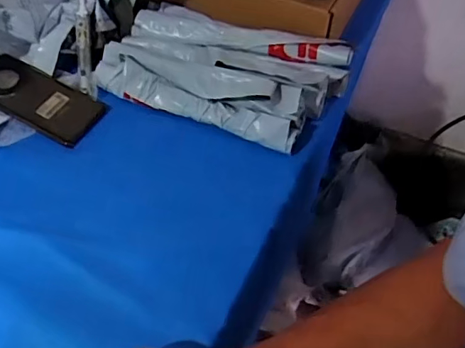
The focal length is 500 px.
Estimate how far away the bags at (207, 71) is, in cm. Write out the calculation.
Edge pixels: (105, 45), (339, 96)
Real size ≈ 29.9 cm
Size in the image = √((339 - 105)² + (96 - 45)²) = 239 px
Depth = focal length × real size / size in the image = 500 × 29.9 / 239 = 62.6 cm
